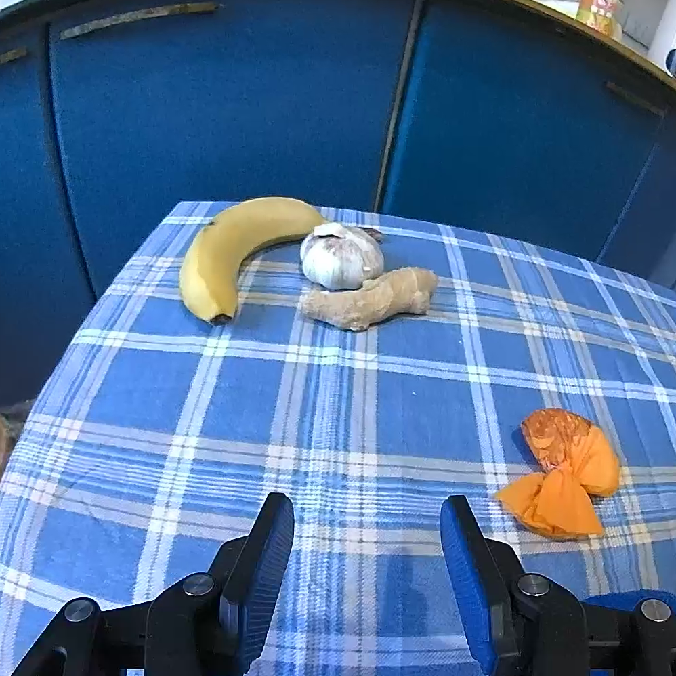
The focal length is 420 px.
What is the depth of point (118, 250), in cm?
41.6
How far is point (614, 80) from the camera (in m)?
0.390
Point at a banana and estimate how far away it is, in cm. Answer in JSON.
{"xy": [238, 252], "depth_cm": 25.8}
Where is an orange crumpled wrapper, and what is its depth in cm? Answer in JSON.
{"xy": [567, 476], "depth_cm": 18.9}
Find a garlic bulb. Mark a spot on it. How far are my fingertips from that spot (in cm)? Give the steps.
Where the fingertips would meet: pixel (370, 505), depth ~ 13.1 cm
Garlic bulb: pixel (341, 257), depth ~ 25.4 cm
Forward = object depth - fingertip depth = 25.4 - 13.1 = 12.3 cm
Right of the fingertips ~ -1.8 cm
Down from the fingertips ~ -12.3 cm
Distance = sqrt(forward**2 + right**2 + down**2) = sqrt(12.3**2 + (-1.8)**2 + (-12.3)**2) = 17.5 cm
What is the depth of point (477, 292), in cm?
29.5
